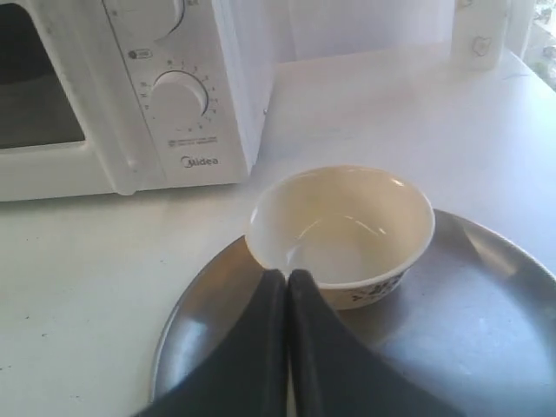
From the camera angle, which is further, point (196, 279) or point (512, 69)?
point (512, 69)

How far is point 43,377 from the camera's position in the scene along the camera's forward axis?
30.1 cm

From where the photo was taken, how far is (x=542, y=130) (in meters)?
0.456

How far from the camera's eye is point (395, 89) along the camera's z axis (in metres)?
0.595

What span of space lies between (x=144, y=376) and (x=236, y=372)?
254 millimetres

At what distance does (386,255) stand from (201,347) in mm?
150

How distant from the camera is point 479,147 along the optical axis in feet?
1.475

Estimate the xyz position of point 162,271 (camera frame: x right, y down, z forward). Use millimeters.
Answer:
(-99, 70, 370)

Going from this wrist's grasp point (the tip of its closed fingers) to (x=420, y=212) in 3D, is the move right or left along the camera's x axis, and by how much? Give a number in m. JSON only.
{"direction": "right", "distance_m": 0.102}

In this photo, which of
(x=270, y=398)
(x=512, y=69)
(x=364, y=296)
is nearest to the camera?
(x=270, y=398)

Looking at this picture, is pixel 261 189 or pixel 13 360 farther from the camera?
pixel 261 189

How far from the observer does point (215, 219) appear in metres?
0.418

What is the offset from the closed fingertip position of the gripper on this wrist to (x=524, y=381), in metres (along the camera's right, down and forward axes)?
(0.140, 0.076, 0.124)

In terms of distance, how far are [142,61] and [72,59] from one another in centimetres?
5.2

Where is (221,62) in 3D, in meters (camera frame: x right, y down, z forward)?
(-0.046, -0.104, 0.352)

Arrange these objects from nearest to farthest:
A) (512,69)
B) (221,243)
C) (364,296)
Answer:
(364,296)
(221,243)
(512,69)

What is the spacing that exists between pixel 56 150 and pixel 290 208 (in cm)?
23.9

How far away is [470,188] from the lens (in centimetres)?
39.9

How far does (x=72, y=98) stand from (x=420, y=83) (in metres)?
0.443

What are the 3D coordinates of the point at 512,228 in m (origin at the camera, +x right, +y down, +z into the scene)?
(0.190, 0.031, 0.350)

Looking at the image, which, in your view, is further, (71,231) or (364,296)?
(71,231)

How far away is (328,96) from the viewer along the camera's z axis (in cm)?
60.6

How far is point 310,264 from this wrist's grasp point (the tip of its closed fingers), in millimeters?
219

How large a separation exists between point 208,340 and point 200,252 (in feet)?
0.327

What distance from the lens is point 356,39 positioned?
802 millimetres

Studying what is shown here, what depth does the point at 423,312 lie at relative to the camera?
0.291 meters

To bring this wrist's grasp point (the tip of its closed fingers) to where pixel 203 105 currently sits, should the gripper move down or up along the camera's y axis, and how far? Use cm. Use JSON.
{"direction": "up", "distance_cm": 10.5}
